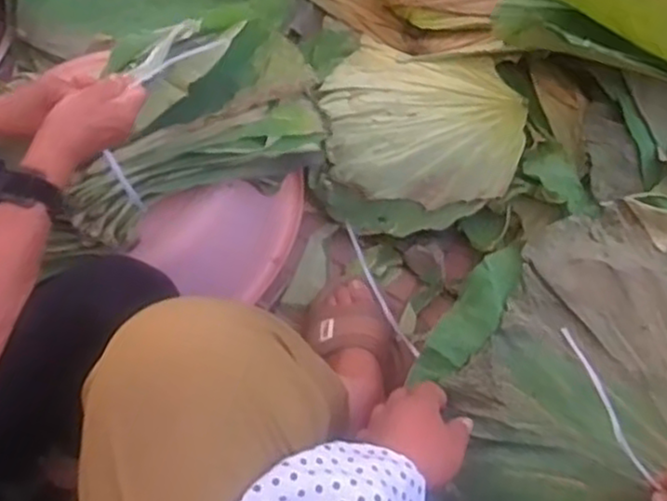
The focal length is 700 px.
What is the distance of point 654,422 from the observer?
660 millimetres

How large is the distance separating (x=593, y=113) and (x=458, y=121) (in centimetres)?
19.1

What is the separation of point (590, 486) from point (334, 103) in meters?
0.624

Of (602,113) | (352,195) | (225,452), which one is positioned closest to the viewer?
(225,452)

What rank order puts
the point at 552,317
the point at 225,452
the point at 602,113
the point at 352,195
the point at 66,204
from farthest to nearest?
the point at 352,195, the point at 602,113, the point at 66,204, the point at 552,317, the point at 225,452

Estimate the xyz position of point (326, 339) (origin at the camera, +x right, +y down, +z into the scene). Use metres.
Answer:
(-0.004, 0.105, 0.921)

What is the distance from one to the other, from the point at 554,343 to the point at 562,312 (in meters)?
0.032

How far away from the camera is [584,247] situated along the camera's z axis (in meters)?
0.741

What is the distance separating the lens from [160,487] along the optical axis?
0.500 meters

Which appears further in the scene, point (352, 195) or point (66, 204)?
point (352, 195)

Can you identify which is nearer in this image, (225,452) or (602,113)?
(225,452)

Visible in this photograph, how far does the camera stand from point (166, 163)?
0.846 metres

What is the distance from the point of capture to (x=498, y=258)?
0.741 m

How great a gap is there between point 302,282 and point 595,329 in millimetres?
448

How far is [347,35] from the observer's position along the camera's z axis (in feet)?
3.672

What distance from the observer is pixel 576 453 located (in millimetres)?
669

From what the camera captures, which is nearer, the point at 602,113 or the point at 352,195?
the point at 602,113

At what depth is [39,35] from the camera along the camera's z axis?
122.7 centimetres

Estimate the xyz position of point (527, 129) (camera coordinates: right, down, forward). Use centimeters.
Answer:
(28.1, -17.4, 96.3)

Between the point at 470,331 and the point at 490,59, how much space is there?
47.6 centimetres

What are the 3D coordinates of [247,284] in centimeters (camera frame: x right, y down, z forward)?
(-11.3, 3.9, 101.7)

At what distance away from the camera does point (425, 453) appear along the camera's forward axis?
583 millimetres

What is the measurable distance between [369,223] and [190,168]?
0.920ft
